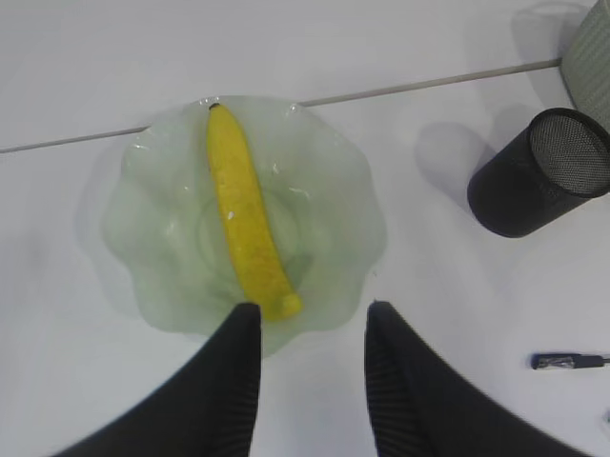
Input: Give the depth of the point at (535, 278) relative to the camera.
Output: around 449 mm
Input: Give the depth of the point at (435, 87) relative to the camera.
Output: around 521 mm
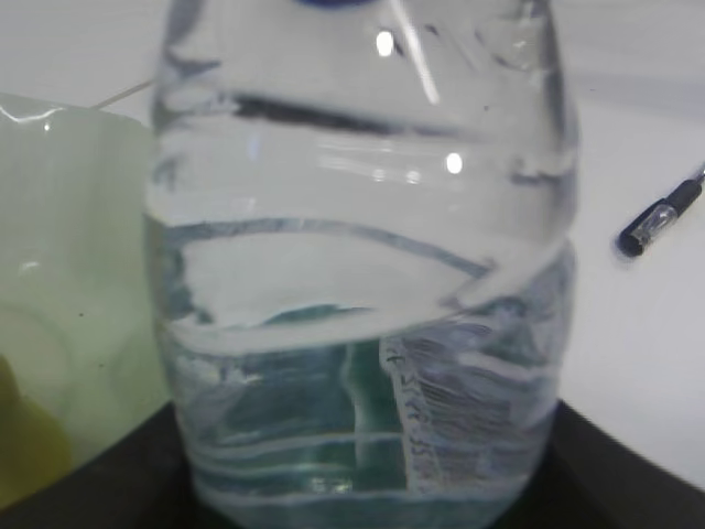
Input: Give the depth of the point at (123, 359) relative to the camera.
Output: around 189 mm
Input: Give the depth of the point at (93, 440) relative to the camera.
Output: around 167 mm
